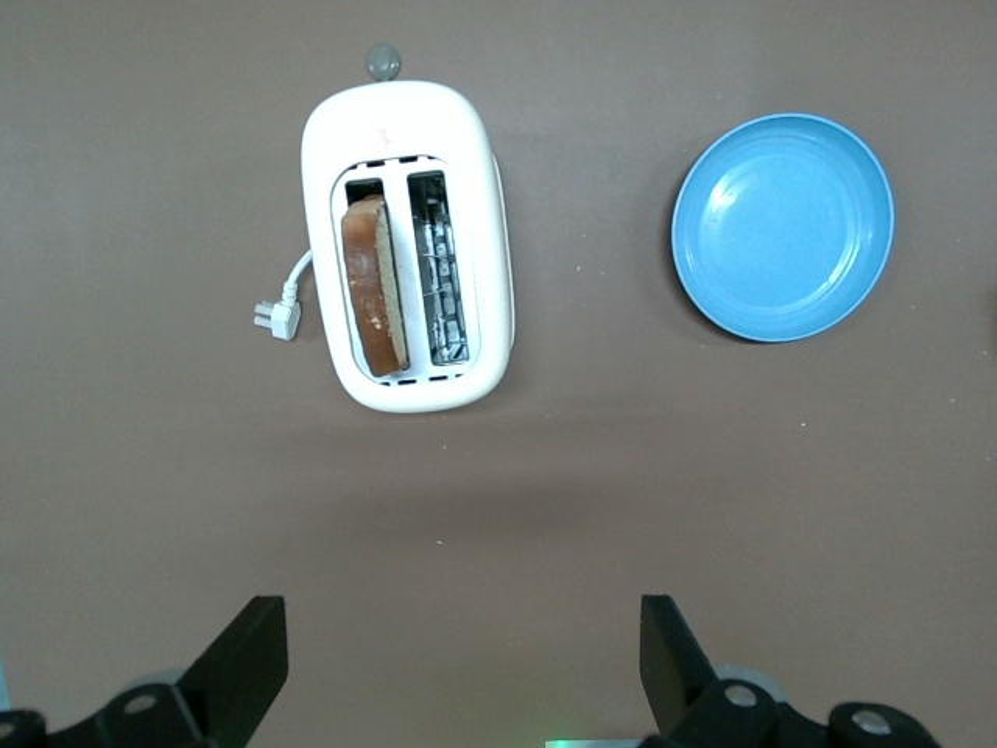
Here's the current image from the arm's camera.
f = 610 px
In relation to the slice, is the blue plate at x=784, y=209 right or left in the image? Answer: right
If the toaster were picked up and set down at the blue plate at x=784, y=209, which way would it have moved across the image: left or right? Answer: right
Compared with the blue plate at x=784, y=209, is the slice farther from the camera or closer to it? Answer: closer
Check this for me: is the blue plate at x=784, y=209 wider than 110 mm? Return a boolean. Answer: true
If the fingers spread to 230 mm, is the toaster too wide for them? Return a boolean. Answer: false
